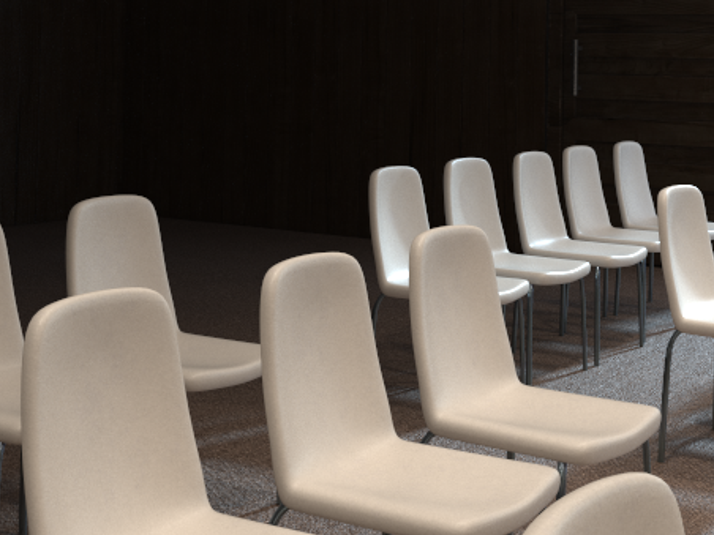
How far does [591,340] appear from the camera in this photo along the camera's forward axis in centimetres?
675

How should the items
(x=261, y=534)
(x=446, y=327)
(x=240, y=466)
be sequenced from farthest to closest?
(x=240, y=466) > (x=446, y=327) > (x=261, y=534)

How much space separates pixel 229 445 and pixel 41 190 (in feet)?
20.9

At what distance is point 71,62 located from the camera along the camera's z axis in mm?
10919

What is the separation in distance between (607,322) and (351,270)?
13.9ft

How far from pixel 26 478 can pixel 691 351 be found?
4628mm

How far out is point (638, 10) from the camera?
890 cm

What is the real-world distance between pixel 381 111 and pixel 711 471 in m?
5.75

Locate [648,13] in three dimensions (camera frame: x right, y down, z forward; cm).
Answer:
(191, -164, 887)

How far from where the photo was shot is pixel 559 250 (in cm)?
649

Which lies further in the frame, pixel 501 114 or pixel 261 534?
pixel 501 114

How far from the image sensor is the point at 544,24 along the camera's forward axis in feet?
30.4

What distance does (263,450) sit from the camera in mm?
4863

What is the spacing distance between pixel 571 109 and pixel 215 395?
175 inches

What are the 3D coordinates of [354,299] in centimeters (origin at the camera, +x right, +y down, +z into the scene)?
(0, 7, 318)

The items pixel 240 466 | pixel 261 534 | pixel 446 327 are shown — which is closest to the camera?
pixel 261 534

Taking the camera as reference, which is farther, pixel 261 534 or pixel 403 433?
pixel 403 433

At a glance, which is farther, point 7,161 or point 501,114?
point 7,161

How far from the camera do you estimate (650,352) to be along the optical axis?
6492mm

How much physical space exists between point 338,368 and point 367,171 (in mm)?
7095

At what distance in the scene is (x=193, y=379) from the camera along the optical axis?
3839 millimetres

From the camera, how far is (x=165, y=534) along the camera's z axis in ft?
8.65

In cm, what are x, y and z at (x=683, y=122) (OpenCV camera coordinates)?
(210, -92, 884)
